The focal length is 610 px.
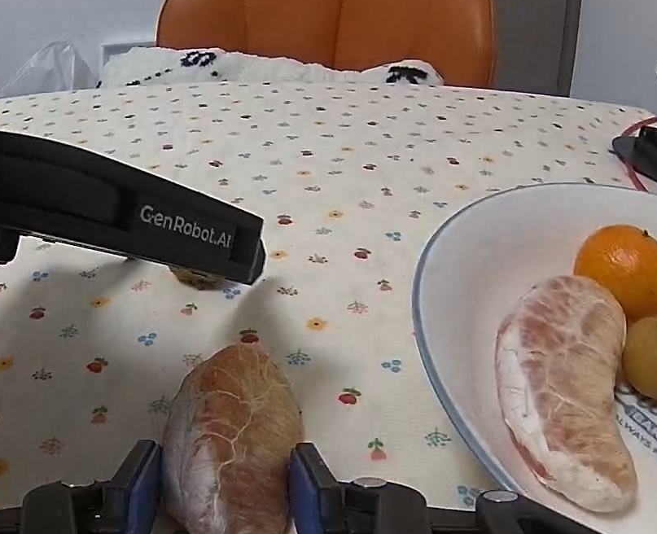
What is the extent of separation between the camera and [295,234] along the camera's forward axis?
0.924 feet

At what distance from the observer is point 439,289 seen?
18.9 centimetres

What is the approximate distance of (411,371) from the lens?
0.681 ft

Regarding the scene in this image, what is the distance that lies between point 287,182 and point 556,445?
215 millimetres

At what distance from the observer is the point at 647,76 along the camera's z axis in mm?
1252

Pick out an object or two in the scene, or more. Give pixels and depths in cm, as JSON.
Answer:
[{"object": "peeled pomelo segment", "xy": [231, 462], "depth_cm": 12.1}, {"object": "white bowl", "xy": [456, 279], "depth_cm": 20.1}]

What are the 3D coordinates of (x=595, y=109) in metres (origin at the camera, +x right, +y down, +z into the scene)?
(0.234, -0.137, 0.479)

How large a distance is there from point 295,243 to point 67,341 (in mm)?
111

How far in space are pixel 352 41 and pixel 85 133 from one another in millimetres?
482

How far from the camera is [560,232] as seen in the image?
241 mm

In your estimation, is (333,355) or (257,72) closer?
(333,355)

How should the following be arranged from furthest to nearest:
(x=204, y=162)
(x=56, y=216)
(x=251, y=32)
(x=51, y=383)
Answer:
1. (x=251, y=32)
2. (x=204, y=162)
3. (x=51, y=383)
4. (x=56, y=216)

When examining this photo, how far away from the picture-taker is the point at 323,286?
9.77 inches

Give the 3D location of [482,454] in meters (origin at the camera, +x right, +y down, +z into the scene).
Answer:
(0.036, 0.041, 0.130)

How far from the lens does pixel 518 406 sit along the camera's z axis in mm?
166

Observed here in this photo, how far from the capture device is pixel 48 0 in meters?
1.52

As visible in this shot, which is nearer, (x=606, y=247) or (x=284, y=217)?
(x=606, y=247)

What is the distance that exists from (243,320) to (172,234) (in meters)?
0.09
